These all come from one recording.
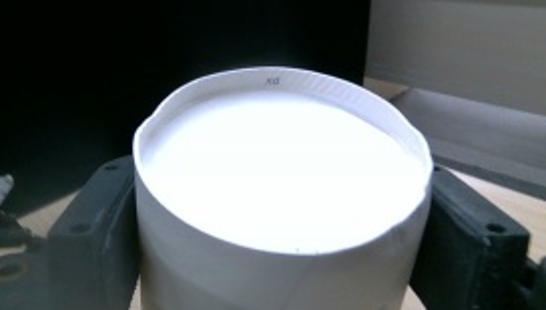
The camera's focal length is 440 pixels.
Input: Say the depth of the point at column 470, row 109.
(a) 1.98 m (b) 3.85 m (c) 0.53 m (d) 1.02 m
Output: a
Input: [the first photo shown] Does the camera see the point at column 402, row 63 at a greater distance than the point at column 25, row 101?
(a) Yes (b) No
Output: a
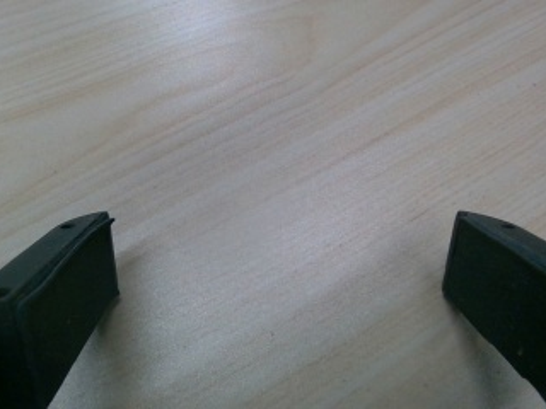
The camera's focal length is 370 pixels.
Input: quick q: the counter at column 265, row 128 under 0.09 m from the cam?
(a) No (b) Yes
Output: a
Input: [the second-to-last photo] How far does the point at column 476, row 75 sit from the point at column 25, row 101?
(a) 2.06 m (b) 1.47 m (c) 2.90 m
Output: b
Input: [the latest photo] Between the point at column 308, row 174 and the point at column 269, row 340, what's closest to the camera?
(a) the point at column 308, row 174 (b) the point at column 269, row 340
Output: b
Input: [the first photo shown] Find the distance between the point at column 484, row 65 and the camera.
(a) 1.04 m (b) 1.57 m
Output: b
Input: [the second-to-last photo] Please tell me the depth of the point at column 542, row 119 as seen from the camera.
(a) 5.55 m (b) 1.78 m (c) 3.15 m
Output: b
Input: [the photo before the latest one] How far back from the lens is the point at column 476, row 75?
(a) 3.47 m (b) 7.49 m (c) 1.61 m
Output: c
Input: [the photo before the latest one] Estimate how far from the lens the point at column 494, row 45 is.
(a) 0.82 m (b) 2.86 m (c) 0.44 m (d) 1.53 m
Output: d
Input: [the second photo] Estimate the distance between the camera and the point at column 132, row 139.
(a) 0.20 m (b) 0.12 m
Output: b
